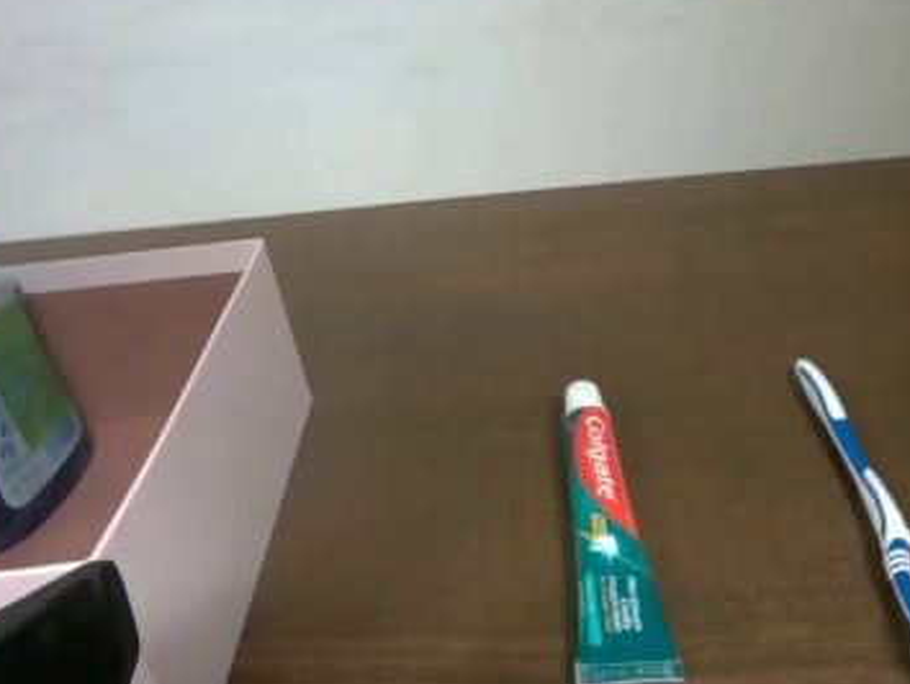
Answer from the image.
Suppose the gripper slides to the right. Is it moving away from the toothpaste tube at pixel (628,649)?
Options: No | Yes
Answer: No
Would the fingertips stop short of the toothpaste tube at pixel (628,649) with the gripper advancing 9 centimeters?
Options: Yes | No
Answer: Yes
